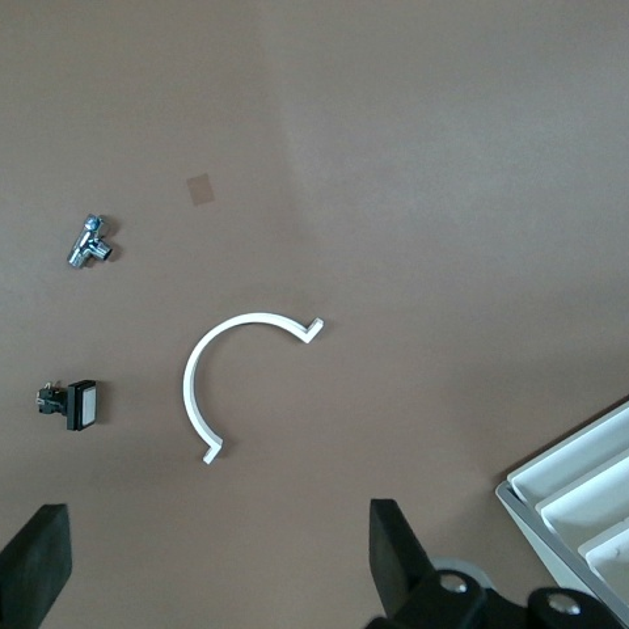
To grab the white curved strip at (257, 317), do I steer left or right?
right
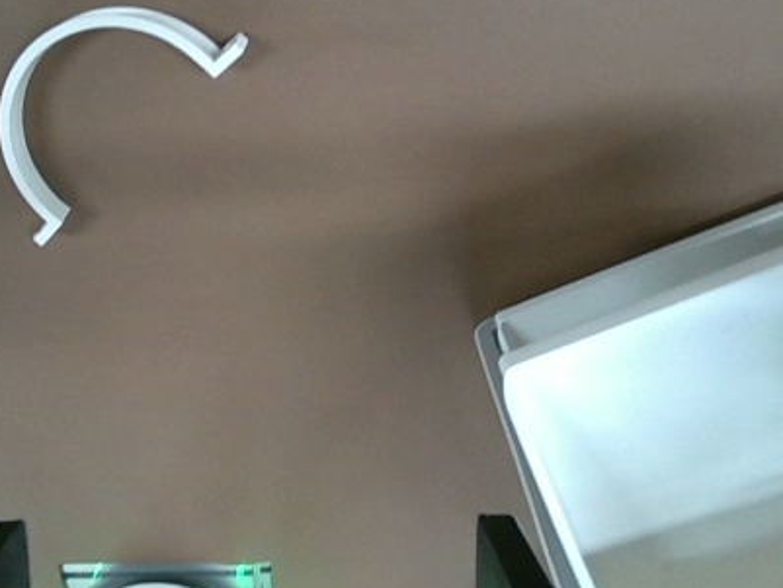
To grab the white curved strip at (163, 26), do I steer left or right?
left
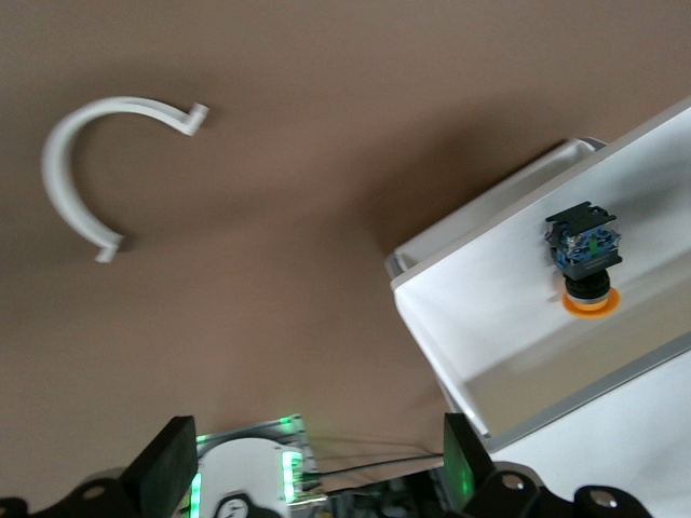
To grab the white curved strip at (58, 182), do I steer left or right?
left
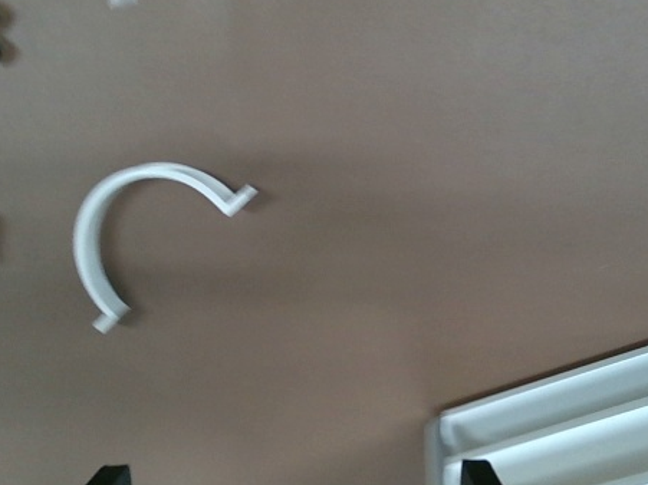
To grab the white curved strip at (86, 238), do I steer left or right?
left
